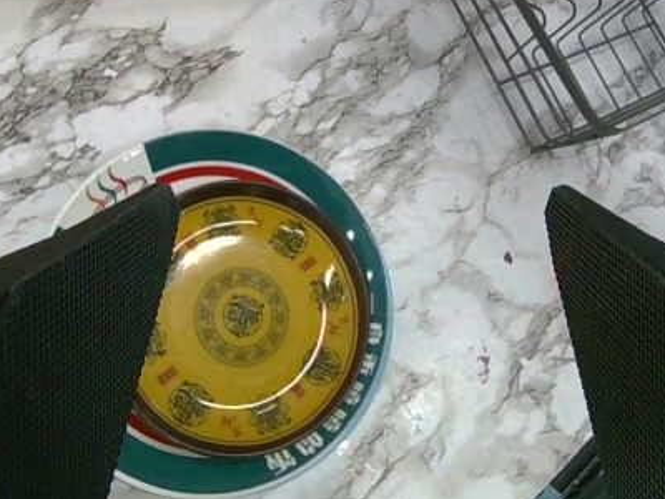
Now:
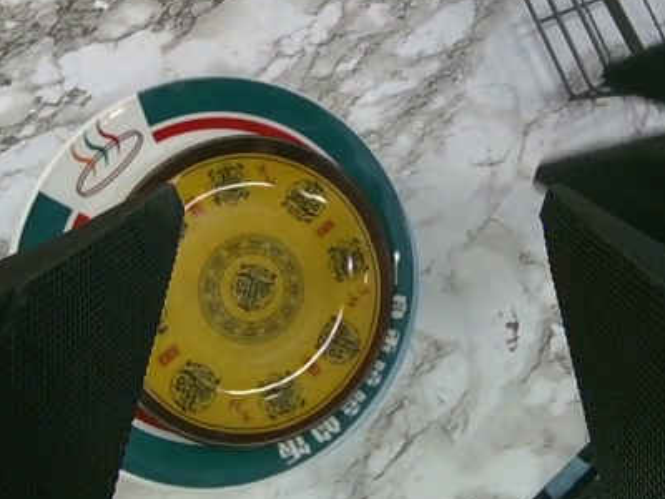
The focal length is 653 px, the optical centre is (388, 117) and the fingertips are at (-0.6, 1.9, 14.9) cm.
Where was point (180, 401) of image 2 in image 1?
[177, 416]
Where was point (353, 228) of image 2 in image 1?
[332, 263]
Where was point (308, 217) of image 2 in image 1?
[292, 253]
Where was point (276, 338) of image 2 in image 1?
[264, 362]
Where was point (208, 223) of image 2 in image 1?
[203, 258]
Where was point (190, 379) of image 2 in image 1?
[186, 398]
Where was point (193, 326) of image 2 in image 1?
[189, 350]
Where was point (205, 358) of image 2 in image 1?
[200, 378]
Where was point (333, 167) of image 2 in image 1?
[314, 208]
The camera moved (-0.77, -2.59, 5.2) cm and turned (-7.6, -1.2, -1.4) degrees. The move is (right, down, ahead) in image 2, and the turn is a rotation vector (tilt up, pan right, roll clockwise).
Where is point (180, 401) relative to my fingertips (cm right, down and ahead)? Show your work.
In image 1: (177, 416)
Lens distortion: small
Without the rotation = (177, 416) rotated by (7.6, 1.2, 1.4) degrees = (196, 310)
Shift in y = 310 - 401 = -91 px
Pixels from centre = 310 - 117 = 193 px
Depth = (focal length × move down - pixels from centre × move ahead) / shift = (653 × (-2.59) - 193 × 5.2) / (-91) = (-1691.27 - 1003.6) / (-91) = -2694.87 / (-91) = 29.6 cm
Right of the camera = (x - centre x) × depth / focal length = (180 - 388) × 29.6 / 653 = -9.4 cm
Down from the camera = (y - centre y) × depth / focal length = (401 - 117) × 29.6 / 653 = 12.9 cm
Offset = (right, down, depth) - fingertips = (-9.4, 12.9, 29.6) - (-0.6, 1.9, 14.9) = (-8.8, 11.0, 14.7) cm
Is that point where the fingertips would close? no
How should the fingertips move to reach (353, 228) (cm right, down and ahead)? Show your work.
In image 1: (332, 263)
Lens distortion: small
Without the rotation = (332, 263) rotated by (7.6, 1.2, 1.4) degrees = (344, 173)
Shift in y = 173 - 228 = -55 px
Pixels from centre = 173 - 117 = 56 px
Depth = (focal length × move down - pixels from centre × move ahead) / shift = (653 × (-2.59) - 56 × 5.2) / (-55) = (-1691.27 - 291.2) / (-55) = -1982.47 / (-55) = 36.0 cm
Right of the camera = (x - centre x) × depth / focal length = (353 - 388) × 36.0 / 653 = -1.9 cm
Down from the camera = (y - centre y) × depth / focal length = (228 - 117) × 36.0 / 653 = 6.1 cm
Offset = (right, down, depth) - fingertips = (-1.9, 6.1, 36.0) - (-0.6, 1.9, 14.9) = (-1.3, 4.2, 21.1) cm
Is that point where the fingertips would close? no
